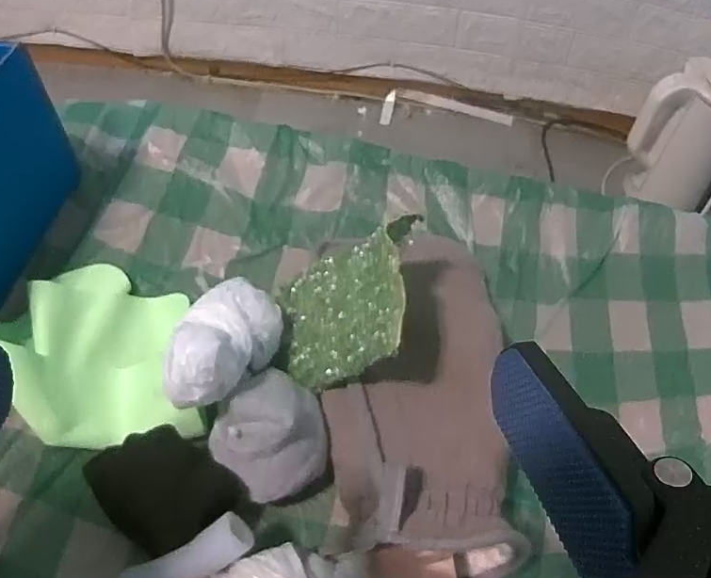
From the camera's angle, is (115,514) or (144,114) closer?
(115,514)

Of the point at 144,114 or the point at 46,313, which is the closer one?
the point at 46,313

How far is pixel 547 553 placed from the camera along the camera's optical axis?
281 mm

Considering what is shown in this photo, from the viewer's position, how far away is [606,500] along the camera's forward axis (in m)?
0.075

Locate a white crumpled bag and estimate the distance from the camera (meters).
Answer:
(224, 342), 0.254 meters

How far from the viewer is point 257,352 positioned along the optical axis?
0.285m

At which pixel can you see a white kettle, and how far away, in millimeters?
(690, 139), 741 millimeters

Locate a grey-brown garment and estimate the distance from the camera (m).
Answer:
(427,422), 0.275 m

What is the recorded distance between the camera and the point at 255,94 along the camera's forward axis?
3.223 feet

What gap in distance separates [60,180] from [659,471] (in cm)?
37.1

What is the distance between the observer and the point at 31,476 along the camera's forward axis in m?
0.256

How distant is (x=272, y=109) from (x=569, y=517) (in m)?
0.964

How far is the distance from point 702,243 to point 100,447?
0.414 m

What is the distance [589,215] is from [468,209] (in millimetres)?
89

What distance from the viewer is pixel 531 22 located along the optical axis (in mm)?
833

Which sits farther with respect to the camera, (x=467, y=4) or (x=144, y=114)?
(x=467, y=4)

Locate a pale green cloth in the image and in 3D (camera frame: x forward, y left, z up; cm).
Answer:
(88, 365), at (29.1, 14.2, -4.6)

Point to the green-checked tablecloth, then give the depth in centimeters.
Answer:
(653, 318), 36.1 centimeters

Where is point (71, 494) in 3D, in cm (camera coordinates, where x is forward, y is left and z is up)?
(26.0, 13.8, -11.1)

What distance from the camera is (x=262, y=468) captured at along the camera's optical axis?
25.9 cm

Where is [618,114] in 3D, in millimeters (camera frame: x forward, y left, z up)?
(952, -490, 291)

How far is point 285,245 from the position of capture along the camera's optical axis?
36.5 cm
